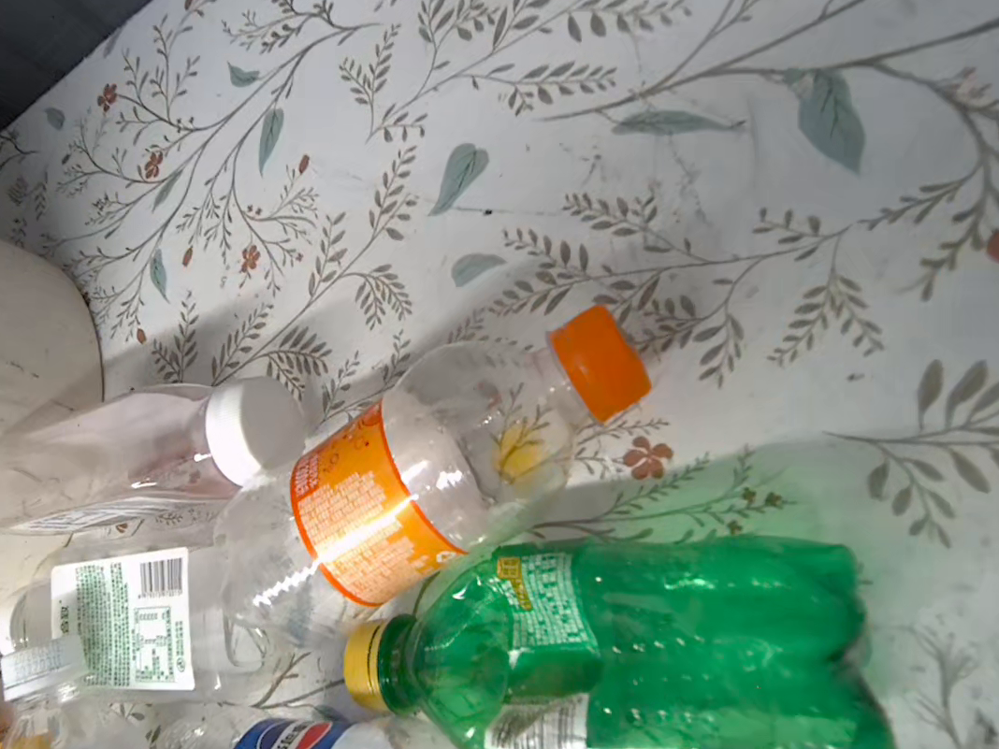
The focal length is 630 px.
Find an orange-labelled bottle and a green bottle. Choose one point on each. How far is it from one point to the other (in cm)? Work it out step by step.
Orange-labelled bottle: pixel (393, 498), depth ≈ 19.8 cm
Green bottle: pixel (657, 655), depth ≈ 17.1 cm
Gap in the image plane ≈ 8.2 cm
Depth gap = 19.8 - 17.1 = 2.7 cm
Total distance = sqrt(gap in the image plane^2 + depth gap^2) = sqrt(8.2^2 + 2.7^2) = 8.6 cm
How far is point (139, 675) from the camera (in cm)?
26.4
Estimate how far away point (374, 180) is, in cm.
28.4
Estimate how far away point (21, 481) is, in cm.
28.3
